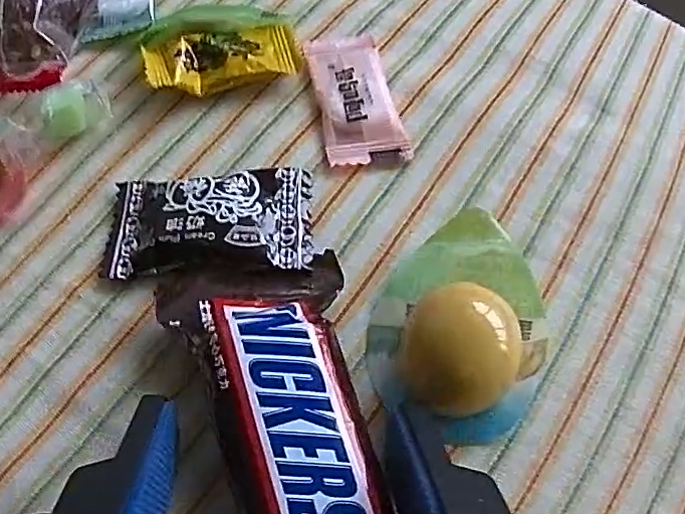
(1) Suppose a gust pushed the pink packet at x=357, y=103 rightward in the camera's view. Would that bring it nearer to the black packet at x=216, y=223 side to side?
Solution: no
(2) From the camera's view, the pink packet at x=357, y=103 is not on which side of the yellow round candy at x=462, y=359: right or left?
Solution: right
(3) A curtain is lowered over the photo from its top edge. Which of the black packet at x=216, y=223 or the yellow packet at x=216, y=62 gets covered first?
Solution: the yellow packet
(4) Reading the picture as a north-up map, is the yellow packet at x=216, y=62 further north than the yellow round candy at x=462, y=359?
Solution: yes
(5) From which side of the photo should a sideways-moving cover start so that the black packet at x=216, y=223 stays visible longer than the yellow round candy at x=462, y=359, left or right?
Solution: right
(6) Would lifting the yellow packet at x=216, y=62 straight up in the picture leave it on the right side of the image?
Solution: no
